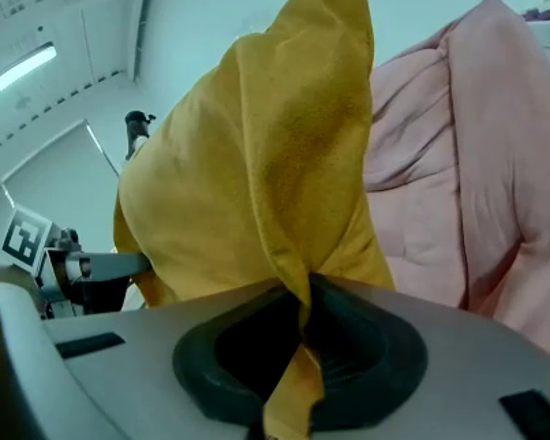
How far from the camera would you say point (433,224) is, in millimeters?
277 millimeters.
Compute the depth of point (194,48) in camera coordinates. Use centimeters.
139.8 centimeters.
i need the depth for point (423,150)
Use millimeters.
270 millimeters.
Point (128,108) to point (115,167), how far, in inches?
37.5 inches.
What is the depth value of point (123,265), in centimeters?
22.4 centimeters.
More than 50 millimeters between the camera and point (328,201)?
Yes.
